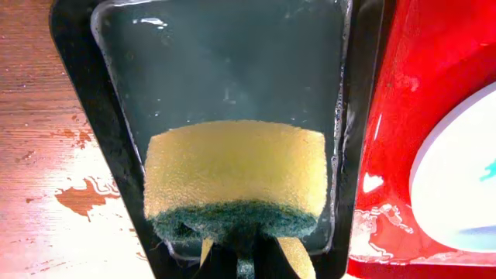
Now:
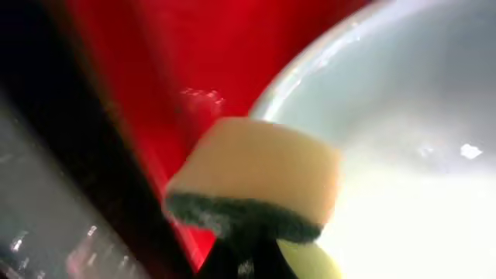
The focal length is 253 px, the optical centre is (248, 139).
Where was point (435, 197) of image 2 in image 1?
out of view
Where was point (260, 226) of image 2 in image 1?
on the gripper
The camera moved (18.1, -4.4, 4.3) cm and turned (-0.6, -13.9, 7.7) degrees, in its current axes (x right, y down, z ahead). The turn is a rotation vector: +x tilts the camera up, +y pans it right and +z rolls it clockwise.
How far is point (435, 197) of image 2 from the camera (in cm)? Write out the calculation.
In image 1: out of view, so can't triangulate
Depth by eye: about 11.7 cm
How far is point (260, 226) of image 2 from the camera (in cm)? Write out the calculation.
In image 1: it moves with the camera, so can't triangulate
Depth by eye: about 7.7 cm
